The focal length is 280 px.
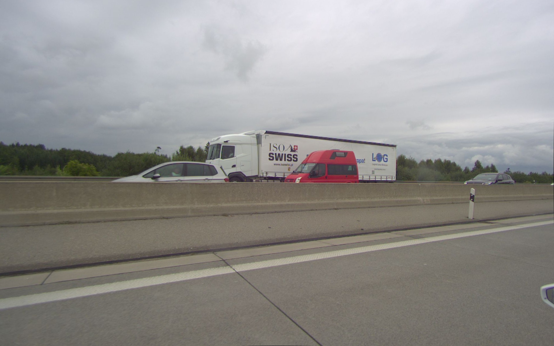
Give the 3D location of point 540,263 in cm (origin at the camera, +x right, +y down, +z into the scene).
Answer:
(471, 153, 512)

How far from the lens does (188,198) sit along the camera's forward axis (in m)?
7.61

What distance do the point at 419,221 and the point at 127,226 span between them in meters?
8.43

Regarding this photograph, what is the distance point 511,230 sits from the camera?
8.18 metres

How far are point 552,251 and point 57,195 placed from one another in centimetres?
1055

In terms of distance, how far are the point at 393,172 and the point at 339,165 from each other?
10233mm

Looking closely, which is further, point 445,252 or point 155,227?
point 155,227

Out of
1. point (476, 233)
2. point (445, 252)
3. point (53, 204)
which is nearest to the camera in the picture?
point (445, 252)

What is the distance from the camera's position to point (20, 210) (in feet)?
19.3

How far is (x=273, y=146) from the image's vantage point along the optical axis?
1969 centimetres

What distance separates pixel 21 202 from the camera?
5.91m

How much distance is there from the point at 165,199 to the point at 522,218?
12.4 meters

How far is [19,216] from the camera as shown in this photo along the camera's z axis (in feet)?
19.1

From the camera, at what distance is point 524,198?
54.8ft

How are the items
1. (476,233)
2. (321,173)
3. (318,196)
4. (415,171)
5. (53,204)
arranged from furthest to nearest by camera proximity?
(415,171)
(321,173)
(318,196)
(476,233)
(53,204)

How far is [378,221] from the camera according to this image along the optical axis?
8697 mm

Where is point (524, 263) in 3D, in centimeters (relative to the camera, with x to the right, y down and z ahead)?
(431, 150, 499)

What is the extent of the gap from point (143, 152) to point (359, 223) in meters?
43.5

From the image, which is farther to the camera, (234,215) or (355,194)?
(355,194)

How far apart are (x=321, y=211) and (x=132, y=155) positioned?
41.0m

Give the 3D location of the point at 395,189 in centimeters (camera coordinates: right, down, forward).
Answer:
(482, 57, 1173)

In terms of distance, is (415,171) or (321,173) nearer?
(321,173)

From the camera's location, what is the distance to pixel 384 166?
25250 mm
